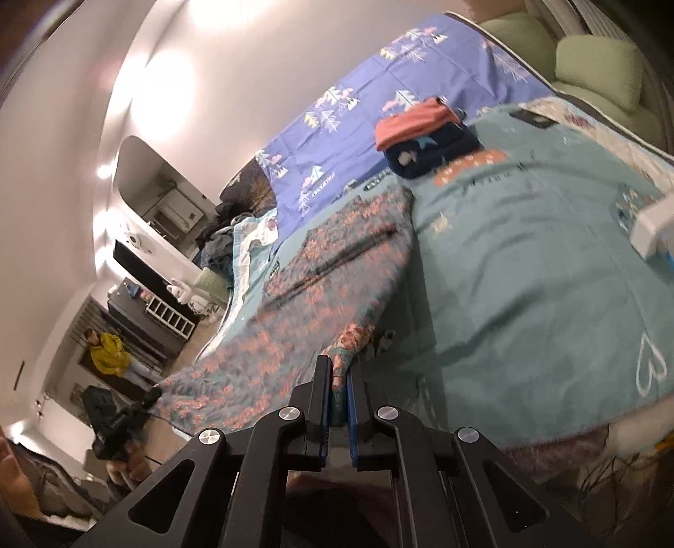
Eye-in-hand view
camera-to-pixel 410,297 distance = 30 centimeters.
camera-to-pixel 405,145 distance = 46 centimeters.
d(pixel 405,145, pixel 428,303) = 37 centimeters.
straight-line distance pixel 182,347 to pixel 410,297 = 469 centimeters.
